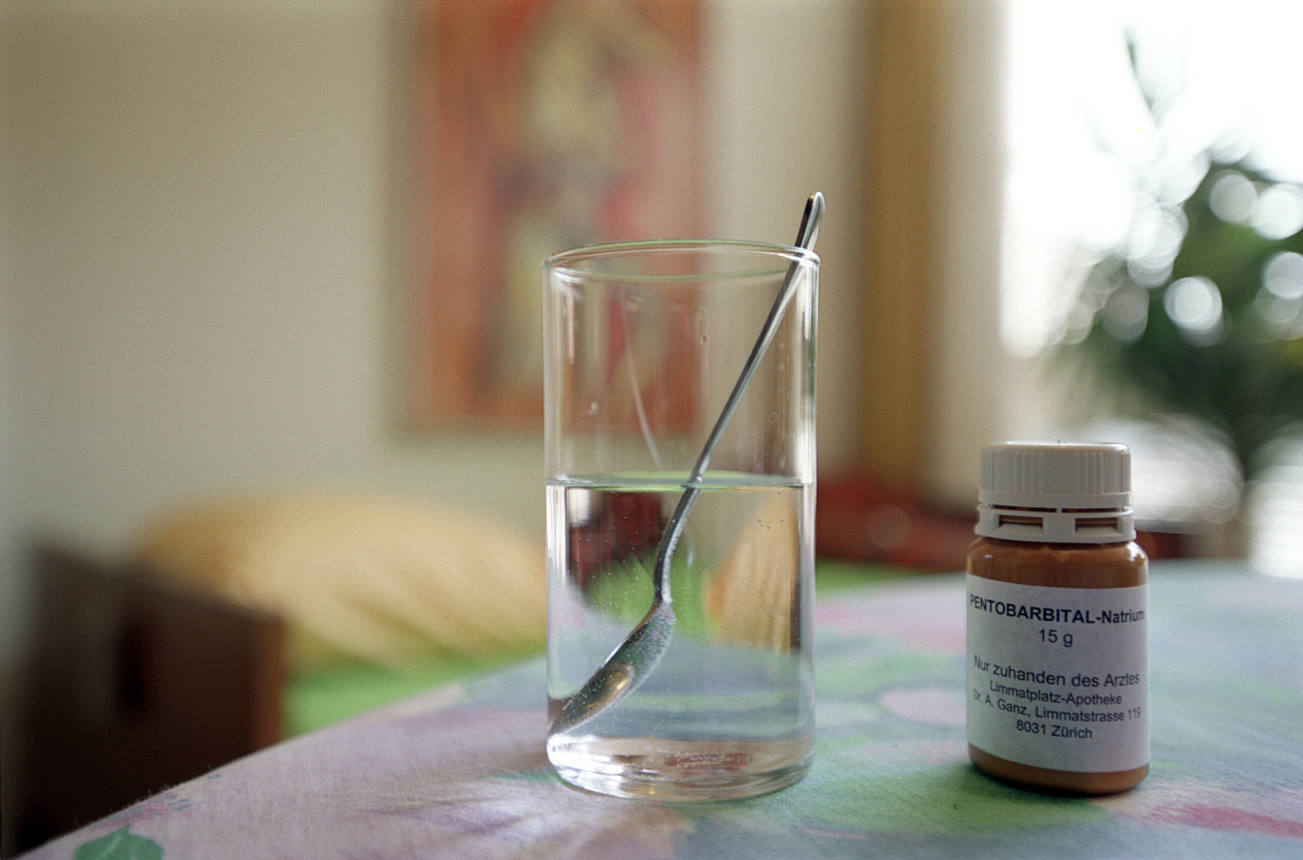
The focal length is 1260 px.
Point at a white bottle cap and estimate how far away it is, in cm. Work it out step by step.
Pixel: (1055, 493)
Opposite edges: (980, 490), (1130, 495)
Apparent size = sqrt((1130 - 980)^2 + (495 - 490)^2) = 150 px
True size ≈ 3.2 cm
Distance from the camera = focal length * true size / apparent size = 1260 * 3.2 / 150 = 26.9 cm
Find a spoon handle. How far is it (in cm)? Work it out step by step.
Pixel: (735, 399)
Opposite edges: (657, 594), (821, 195)
Apparent size = sqrt((821 - 657)^2 + (594 - 195)^2) = 431 px
True size ≈ 9.6 cm
Distance from the camera = focal length * true size / apparent size = 1260 * 9.6 / 431 = 28.1 cm
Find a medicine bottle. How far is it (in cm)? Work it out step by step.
Pixel: (1058, 621)
Opposite edges: (1053, 444), (1063, 791)
Apparent size = sqrt((1063 - 1053)^2 + (791 - 444)^2) = 347 px
True size ≈ 7.4 cm
Distance from the camera = focal length * true size / apparent size = 1260 * 7.4 / 347 = 26.9 cm
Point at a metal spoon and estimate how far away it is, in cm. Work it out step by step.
Pixel: (663, 606)
Opposite edges: (564, 731), (822, 195)
Apparent size = sqrt((822 - 564)^2 + (731 - 195)^2) = 595 px
True size ≈ 13.0 cm
Distance from the camera = focal length * true size / apparent size = 1260 * 13.0 / 595 = 27.5 cm
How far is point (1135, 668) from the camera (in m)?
0.267
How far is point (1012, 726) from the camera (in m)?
0.272
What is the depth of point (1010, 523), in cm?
27.5
